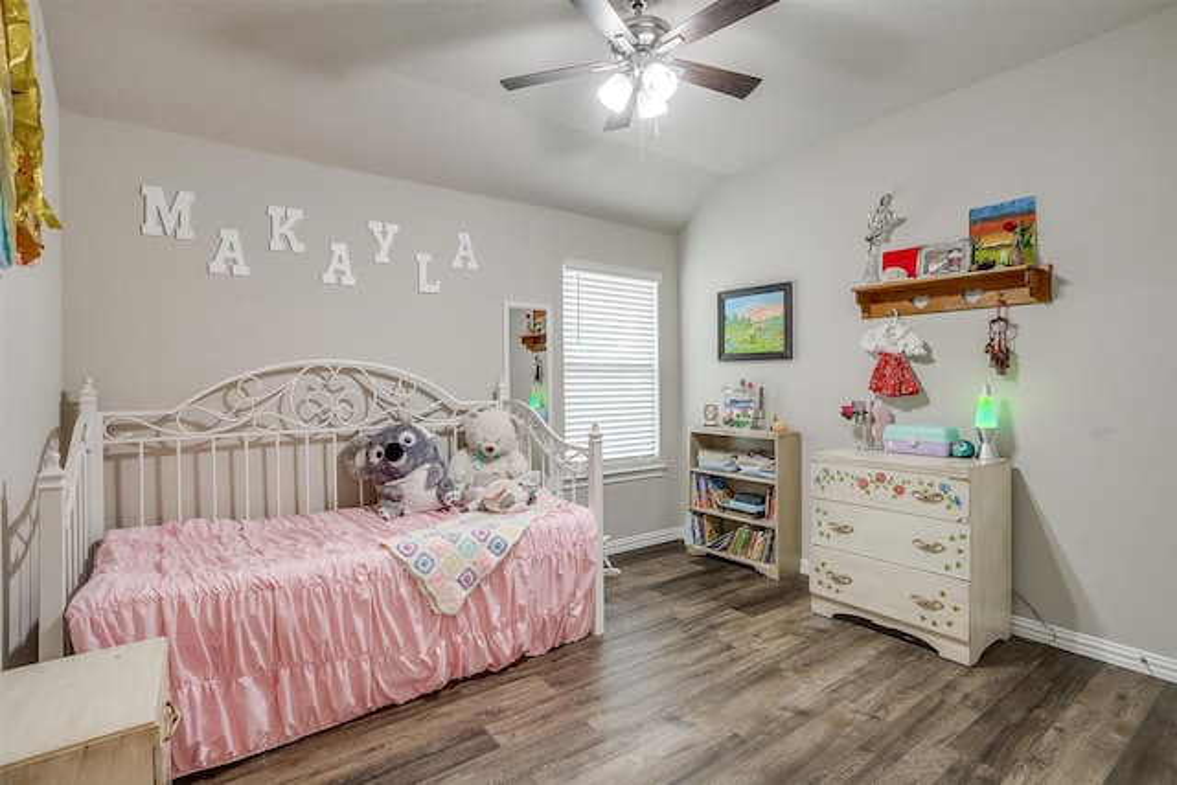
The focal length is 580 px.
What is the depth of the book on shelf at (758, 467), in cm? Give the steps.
Opposite edges: (735, 461), (775, 467)
True size ≈ 24.4 cm
Apparent size = √((775 − 735)² + (467 − 461)²) = 40 px
Distance = focal length × true size / apparent size = 580 × 24.4 / 40 = 353.8 cm
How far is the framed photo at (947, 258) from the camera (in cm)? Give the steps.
Opposite edges: (917, 263), (971, 255)
True size ≈ 25.6 cm
Apparent size = √((971 − 917)² + (263 − 255)²) = 55 px
Distance = focal length × true size / apparent size = 580 × 25.6 / 55 = 270.0 cm
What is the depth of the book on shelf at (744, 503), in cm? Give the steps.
Opposite edges: (722, 503), (766, 510)
True size ≈ 26.9 cm
Apparent size = √((766 − 722)² + (510 − 503)²) = 45 px
Distance = focal length × true size / apparent size = 580 × 26.9 / 45 = 346.7 cm
